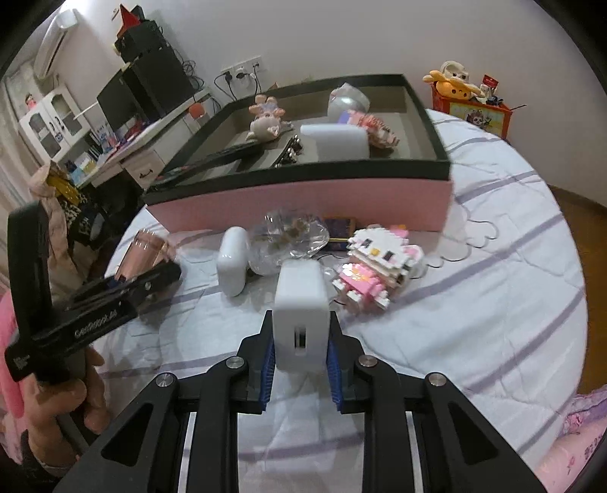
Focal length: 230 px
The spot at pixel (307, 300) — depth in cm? Approx. 9.0 centimeters
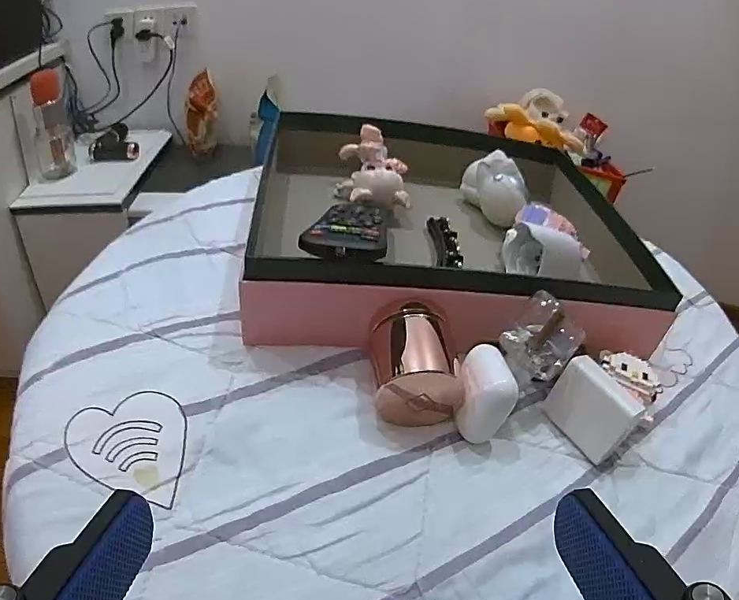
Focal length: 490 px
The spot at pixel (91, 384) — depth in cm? Approx. 22.6 centimeters
